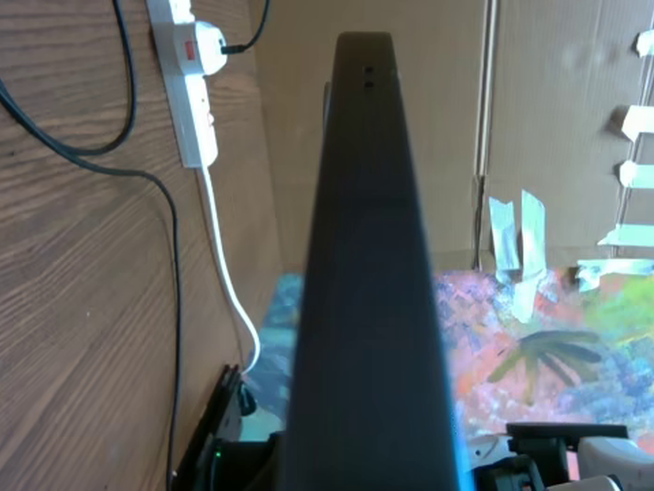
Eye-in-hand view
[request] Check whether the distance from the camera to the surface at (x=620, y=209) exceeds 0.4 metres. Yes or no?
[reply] yes
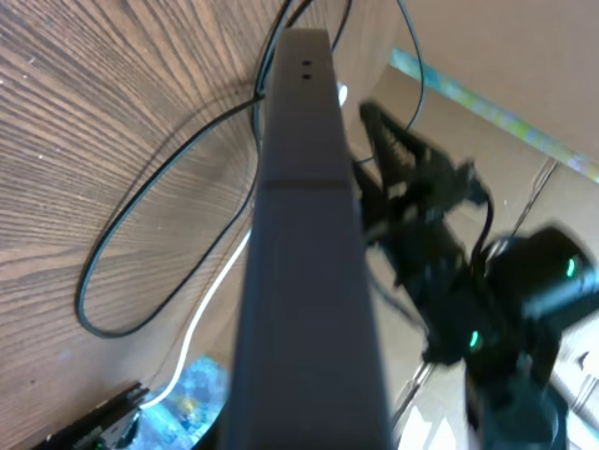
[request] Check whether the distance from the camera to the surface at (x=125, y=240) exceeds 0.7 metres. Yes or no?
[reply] no
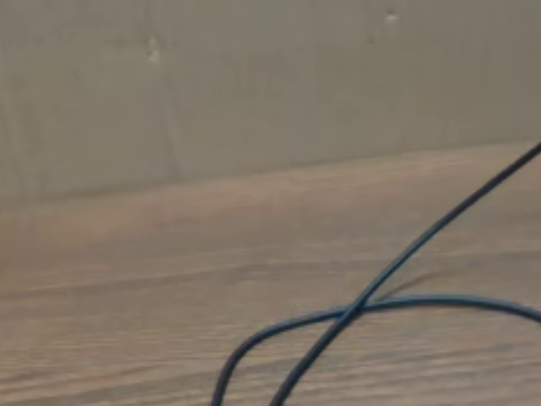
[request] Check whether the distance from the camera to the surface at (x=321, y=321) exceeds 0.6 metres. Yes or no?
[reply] no
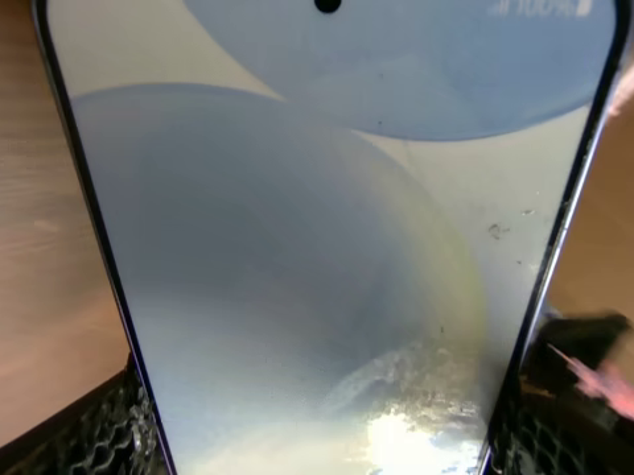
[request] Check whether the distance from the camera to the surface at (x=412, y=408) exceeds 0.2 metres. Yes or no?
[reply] no
